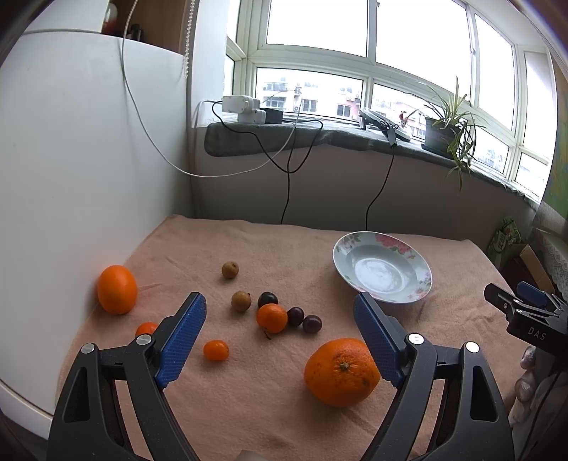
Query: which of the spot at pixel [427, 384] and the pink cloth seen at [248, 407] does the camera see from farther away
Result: pink cloth seen at [248, 407]
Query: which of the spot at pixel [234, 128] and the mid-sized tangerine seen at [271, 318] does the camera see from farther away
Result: spot at pixel [234, 128]
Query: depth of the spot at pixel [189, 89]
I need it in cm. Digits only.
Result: 42.6
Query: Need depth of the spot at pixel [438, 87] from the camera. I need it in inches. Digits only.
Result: 34.3
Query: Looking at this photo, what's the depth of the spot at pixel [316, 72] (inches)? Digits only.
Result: 39.4
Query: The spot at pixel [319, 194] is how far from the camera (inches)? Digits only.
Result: 21.8
